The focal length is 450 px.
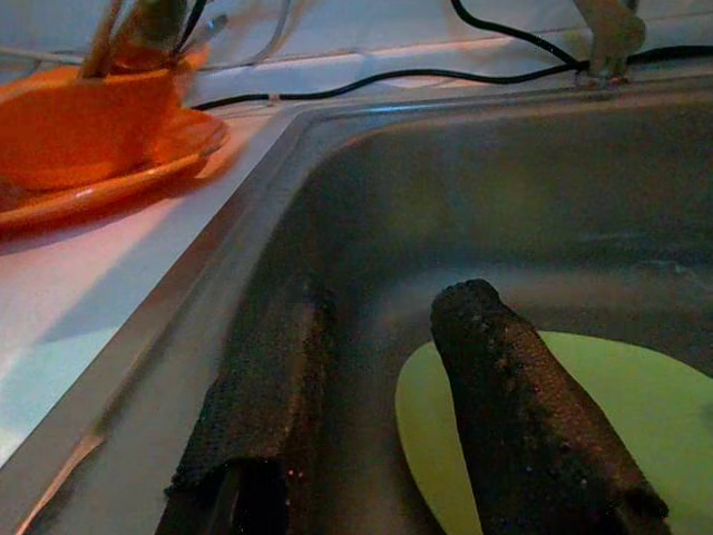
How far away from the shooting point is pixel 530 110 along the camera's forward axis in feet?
1.140

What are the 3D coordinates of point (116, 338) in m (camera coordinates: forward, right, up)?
(0.153, -0.083, -0.026)

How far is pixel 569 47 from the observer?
0.388 meters

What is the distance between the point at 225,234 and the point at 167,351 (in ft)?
0.275

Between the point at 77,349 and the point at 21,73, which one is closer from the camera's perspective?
the point at 77,349

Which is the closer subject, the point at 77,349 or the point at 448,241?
the point at 77,349

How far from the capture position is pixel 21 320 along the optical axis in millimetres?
175

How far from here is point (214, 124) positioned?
308mm

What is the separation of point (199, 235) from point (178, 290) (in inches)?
1.80

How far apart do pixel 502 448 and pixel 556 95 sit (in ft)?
1.168

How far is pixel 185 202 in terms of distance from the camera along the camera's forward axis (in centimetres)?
25.8

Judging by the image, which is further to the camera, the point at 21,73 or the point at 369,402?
the point at 21,73

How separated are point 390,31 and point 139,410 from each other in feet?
1.281

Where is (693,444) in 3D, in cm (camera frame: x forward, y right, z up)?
(27.1, 20.7, -11.2)

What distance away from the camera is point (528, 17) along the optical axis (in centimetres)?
38.0

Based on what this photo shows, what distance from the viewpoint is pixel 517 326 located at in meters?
0.077

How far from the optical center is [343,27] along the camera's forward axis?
1.344ft
